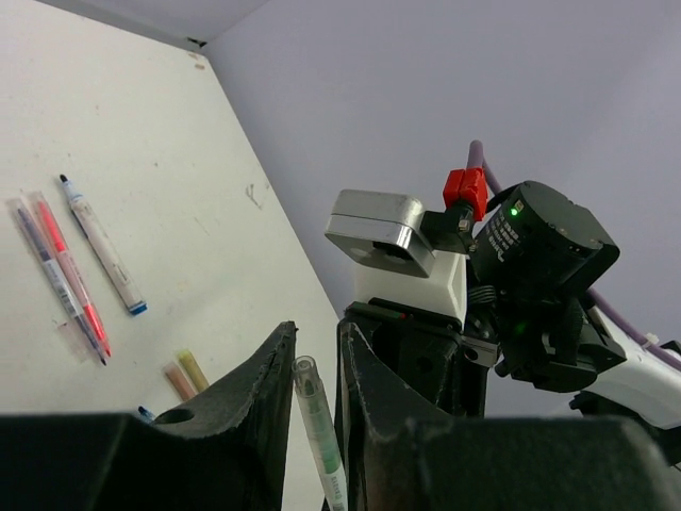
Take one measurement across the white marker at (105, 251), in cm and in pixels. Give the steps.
Real size ≈ 13.9 cm
Edges: (61, 174), (140, 312)
Size in the image = √((140 - 61)² + (312 - 174)²) = 159 px
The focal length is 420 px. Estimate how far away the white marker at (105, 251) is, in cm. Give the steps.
Depth = focal length × real size / size in the image = 420 × 13.9 / 159 = 36.7 cm
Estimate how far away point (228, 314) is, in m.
0.510
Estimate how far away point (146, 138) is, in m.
0.495
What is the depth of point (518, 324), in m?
0.275
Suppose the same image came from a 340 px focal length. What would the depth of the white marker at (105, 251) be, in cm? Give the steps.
Depth = focal length × real size / size in the image = 340 × 13.9 / 159 = 29.7 cm
